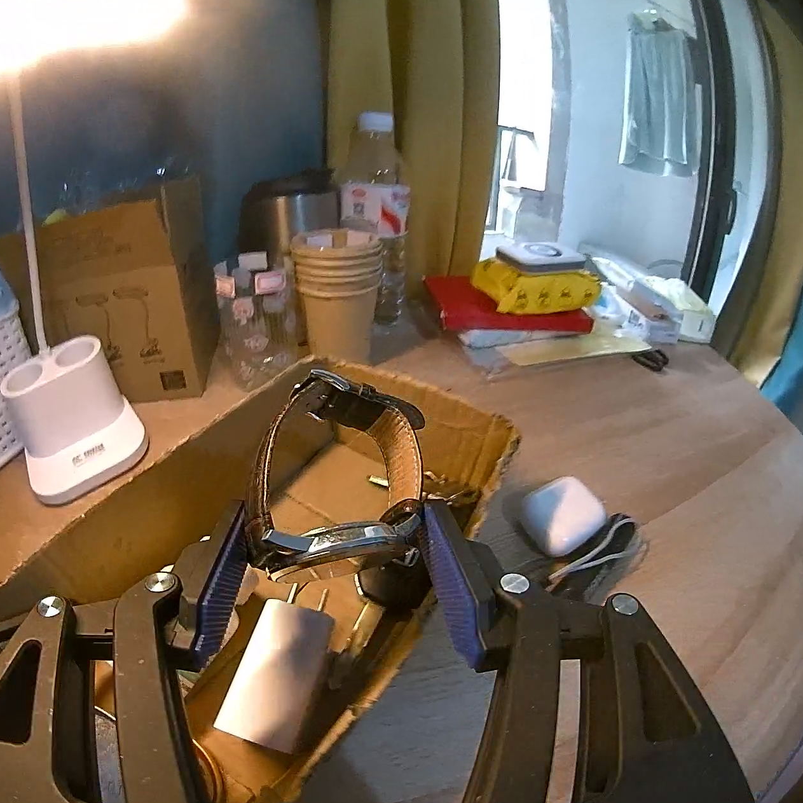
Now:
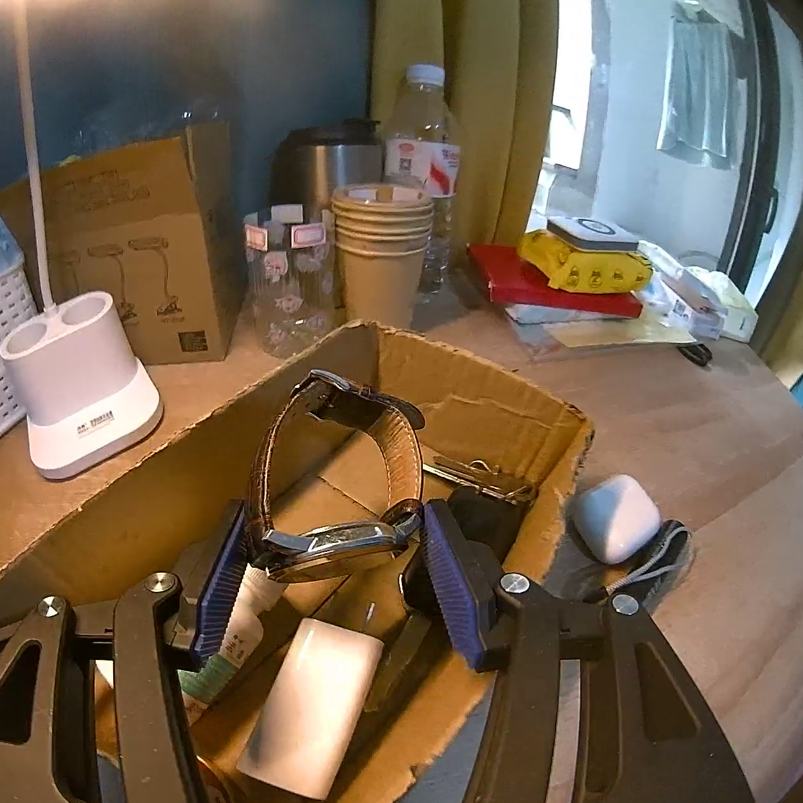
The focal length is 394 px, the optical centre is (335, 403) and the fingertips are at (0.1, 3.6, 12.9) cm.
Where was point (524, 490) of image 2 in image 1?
[465, 493]
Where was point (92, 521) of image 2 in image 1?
[92, 528]
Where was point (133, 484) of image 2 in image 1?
[126, 497]
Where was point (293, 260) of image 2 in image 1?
[259, 304]
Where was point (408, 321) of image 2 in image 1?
[366, 353]
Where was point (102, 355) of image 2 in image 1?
[92, 392]
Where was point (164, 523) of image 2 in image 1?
[154, 534]
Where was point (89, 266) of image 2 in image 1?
[77, 313]
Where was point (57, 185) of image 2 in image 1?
[48, 241]
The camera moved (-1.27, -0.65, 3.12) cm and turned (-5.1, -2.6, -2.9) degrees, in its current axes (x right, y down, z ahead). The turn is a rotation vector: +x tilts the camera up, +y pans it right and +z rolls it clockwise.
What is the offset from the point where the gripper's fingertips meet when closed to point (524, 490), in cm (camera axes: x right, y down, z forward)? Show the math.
Same point in image 1: (465, 493)
Lens distortion: too large to triangulate
Depth by eye ≈ 17.5 cm
Right of the camera ≈ 9.4 cm
Down from the camera ≈ 4.3 cm
From the fingertips = (right, down, depth) - fingertips = (9.4, 4.3, 17.5) - (0.1, 3.6, 12.9) = (9.3, 0.7, 4.6) cm
Between the fingers? no
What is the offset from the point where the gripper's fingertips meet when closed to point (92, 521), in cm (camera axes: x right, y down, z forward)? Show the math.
Same point in image 1: (92, 528)
Lens distortion: too large to triangulate
Depth by eye ≈ 11.5 cm
Right of the camera ≈ -8.6 cm
Down from the camera ≈ 4.2 cm
From the fingertips = (right, down, depth) - fingertips = (-8.6, 4.2, 11.5) - (0.1, 3.6, 12.9) = (-8.7, 0.6, -1.4) cm
Between the fingers? no
